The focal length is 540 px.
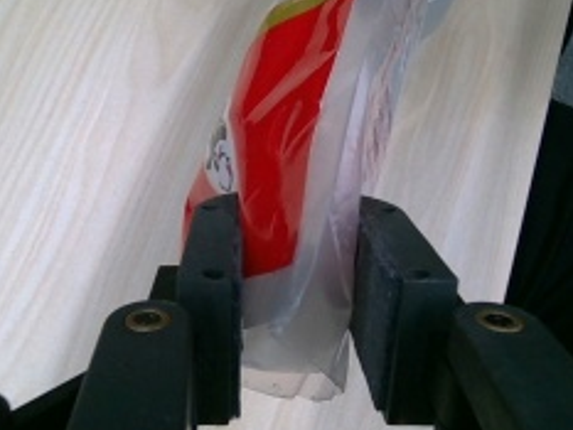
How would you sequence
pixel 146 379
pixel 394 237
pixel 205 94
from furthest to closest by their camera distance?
pixel 205 94, pixel 394 237, pixel 146 379

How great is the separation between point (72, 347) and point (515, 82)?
0.33 meters

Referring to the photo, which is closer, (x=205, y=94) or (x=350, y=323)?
(x=350, y=323)

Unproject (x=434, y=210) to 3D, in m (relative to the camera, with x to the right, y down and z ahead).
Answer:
(0.091, -0.003, 0.335)

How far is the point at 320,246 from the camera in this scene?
99 millimetres

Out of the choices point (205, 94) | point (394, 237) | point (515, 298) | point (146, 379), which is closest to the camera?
point (146, 379)

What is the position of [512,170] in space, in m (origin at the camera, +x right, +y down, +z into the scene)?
(0.144, -0.028, 0.348)

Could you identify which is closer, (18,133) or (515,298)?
(18,133)

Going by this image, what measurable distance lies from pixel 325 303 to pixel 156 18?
0.31 metres

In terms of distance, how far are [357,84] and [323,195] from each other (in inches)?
0.88

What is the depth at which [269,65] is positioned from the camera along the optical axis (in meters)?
0.12

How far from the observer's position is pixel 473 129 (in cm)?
35.5

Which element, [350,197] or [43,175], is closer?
[350,197]

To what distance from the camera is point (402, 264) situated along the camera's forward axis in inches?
3.43

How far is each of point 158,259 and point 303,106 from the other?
0.22m

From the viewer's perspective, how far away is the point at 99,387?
6.2 cm

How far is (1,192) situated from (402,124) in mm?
252

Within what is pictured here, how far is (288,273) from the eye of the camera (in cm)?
10.0

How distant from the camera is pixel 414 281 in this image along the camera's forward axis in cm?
8.2

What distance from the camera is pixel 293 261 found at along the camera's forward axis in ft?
0.33

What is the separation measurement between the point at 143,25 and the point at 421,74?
0.19 meters

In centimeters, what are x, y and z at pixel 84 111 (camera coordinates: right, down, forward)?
(-12.7, -6.5, 33.5)

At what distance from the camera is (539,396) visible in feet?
0.20
